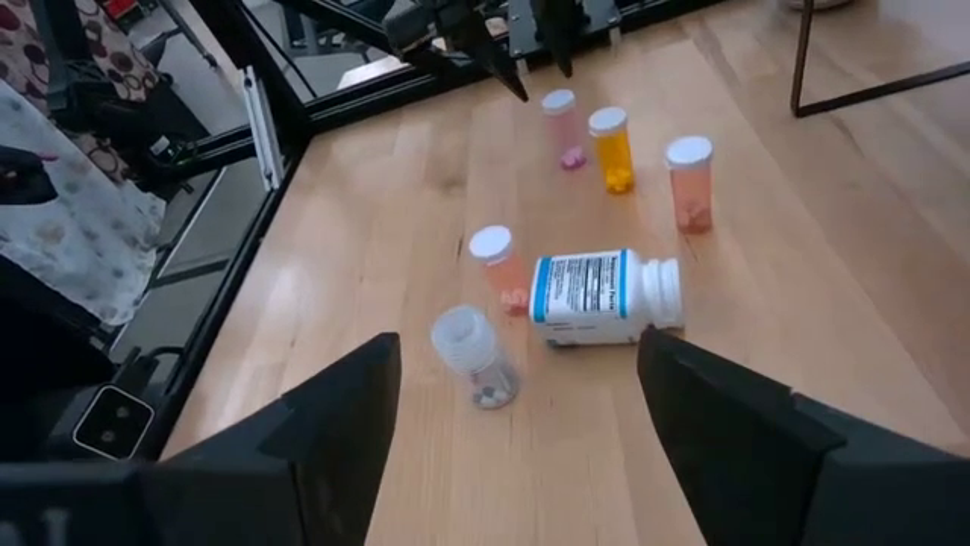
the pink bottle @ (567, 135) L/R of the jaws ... right
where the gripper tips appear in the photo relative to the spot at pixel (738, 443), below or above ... above
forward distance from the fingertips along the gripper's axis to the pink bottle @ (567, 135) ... 32.0 cm
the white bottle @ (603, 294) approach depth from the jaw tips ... 15.4 cm
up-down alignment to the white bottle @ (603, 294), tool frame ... down by 5.0 cm
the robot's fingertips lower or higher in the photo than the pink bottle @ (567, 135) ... lower
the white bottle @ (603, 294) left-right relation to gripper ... right
